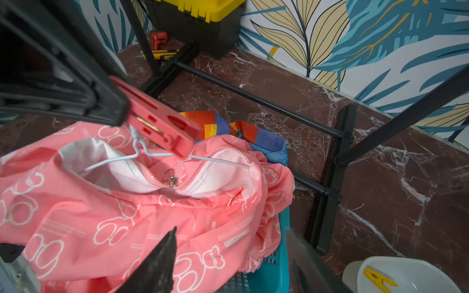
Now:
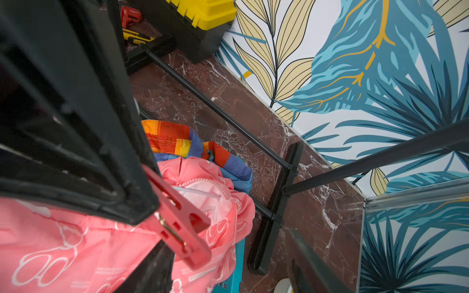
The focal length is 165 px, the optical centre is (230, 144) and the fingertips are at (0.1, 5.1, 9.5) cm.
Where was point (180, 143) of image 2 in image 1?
[208, 129]
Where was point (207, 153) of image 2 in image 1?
[236, 133]
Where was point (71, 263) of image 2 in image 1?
[130, 230]
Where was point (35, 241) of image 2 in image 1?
[101, 211]
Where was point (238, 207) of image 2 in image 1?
[273, 177]
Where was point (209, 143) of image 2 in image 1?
[236, 123]
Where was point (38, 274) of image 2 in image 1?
[109, 237]
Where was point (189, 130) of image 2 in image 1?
[214, 114]
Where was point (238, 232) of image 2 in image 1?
[277, 203]
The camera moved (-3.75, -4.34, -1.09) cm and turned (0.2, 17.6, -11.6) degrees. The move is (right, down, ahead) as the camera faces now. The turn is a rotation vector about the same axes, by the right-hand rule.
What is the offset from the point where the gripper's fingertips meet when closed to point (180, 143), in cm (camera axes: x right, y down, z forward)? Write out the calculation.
In image 1: (208, 129)
Lens distortion: small
With the camera's turn undone = (208, 129) rotated by (-0.2, -17.6, 11.6) degrees = (157, 118)
Parallax in y = 118 - 143 = -25 px
Pixels from centre = 118 - 144 = -26 px
Depth = (focal length · move down - pixels from centre · move ahead) / parallax = (165 · (-4.34) - (-26) · (-1.09)) / (-25) = (-716.1 - 28.34) / (-25) = -744.44 / (-25) = 29.8 cm
Right of the camera ≈ -9.0 cm
Down from the camera ≈ 0.0 cm
Offset = (right, down, depth) - fingertips = (-9.0, 0.0, 29.8) - (0.1, 5.1, 9.5) = (-9.1, -5.1, 20.3) cm
Between the fingers? no
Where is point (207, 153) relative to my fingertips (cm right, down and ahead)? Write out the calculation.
In image 1: (236, 133)
Lens distortion: small
With the camera's turn undone = (236, 133) rotated by (-0.2, -17.6, 11.6) degrees = (187, 129)
Parallax in y = 129 - 153 = -24 px
Pixels from centre = 129 - 144 = -15 px
Depth = (focal length · move down - pixels from centre · move ahead) / parallax = (165 · (-4.34) - (-15) · (-1.09)) / (-24) = (-716.1 - 16.35) / (-24) = -732.45 / (-24) = 30.5 cm
Right of the camera = (x - centre x) · depth / focal length = (207 - 230) · 30.5 / 165 = -4.3 cm
Down from the camera = (y - centre y) · depth / focal length = (153 - 144) · 30.5 / 165 = 1.7 cm
Offset = (right, down, depth) - fingertips = (-4.3, 1.7, 30.5) - (0.1, 5.1, 9.5) = (-4.4, -3.4, 21.0) cm
Between the fingers? no
